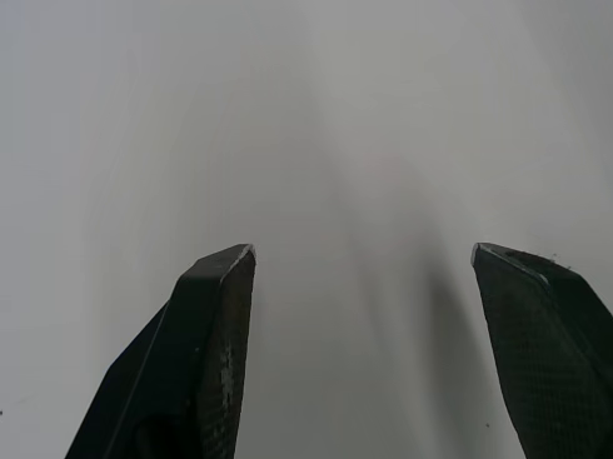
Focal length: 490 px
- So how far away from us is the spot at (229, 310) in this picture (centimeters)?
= 7.8
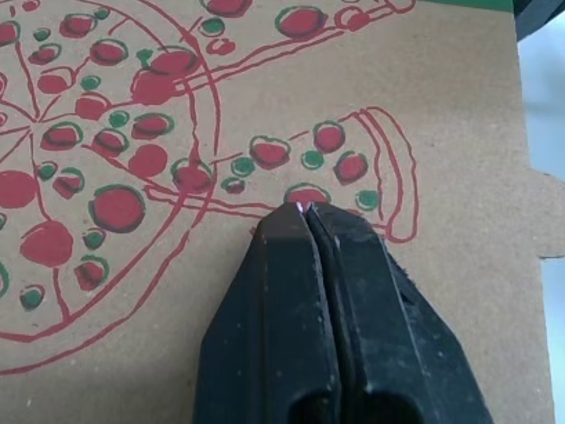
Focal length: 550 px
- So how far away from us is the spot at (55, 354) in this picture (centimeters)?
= 9.0
